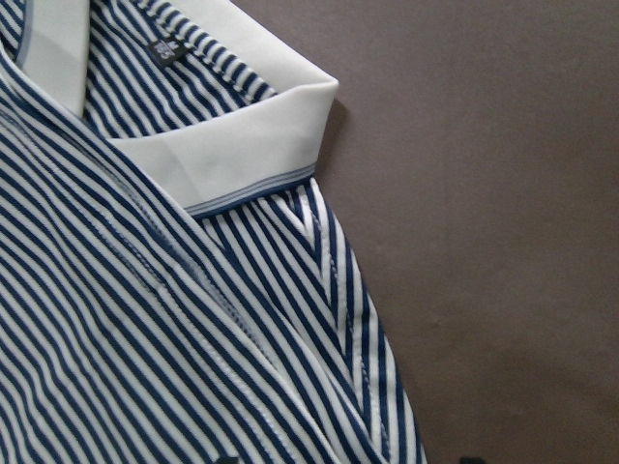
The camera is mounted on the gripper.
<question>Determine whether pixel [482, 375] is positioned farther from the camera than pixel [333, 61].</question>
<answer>no</answer>
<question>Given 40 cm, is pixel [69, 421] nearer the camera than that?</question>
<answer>yes</answer>
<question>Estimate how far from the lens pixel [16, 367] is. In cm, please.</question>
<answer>19.2 cm</answer>
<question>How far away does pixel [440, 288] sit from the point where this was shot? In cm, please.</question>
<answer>16.6 cm</answer>
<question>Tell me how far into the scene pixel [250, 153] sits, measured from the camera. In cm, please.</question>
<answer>18.0 cm</answer>
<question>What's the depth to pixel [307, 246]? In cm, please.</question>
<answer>17.1 cm</answer>
